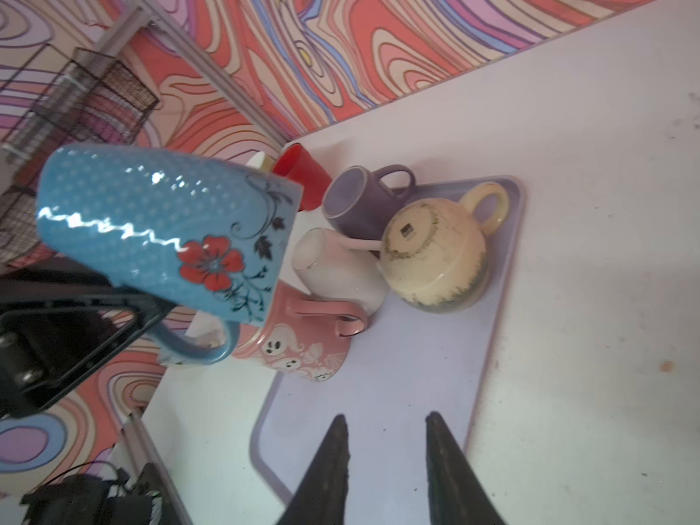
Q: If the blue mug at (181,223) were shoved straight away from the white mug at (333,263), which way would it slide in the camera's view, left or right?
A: left
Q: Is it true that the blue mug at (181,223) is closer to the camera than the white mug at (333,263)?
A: yes
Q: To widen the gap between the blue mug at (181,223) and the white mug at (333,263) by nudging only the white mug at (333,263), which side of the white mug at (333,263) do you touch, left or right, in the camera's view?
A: left
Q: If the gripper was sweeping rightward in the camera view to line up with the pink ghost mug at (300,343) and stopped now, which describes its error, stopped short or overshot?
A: overshot
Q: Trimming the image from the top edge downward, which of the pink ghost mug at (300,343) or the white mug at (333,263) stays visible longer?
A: the pink ghost mug
